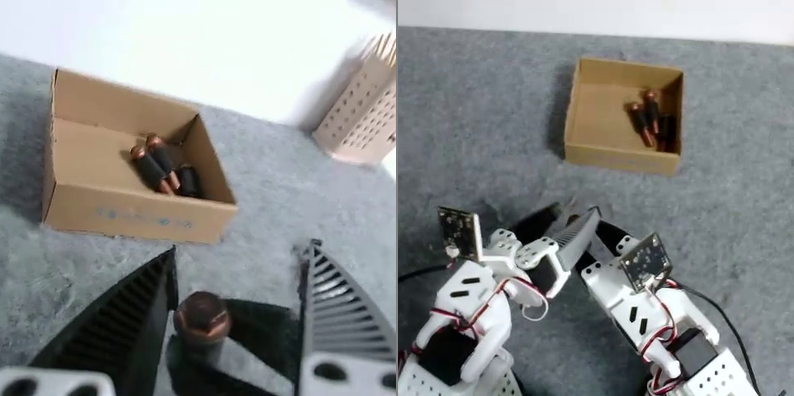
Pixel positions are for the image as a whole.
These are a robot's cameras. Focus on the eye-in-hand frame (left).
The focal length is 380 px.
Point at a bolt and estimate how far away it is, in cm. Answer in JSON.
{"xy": [201, 317], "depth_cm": 13.6}
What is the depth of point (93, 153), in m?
0.373
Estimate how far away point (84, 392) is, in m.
0.072
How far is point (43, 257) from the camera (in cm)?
26.9
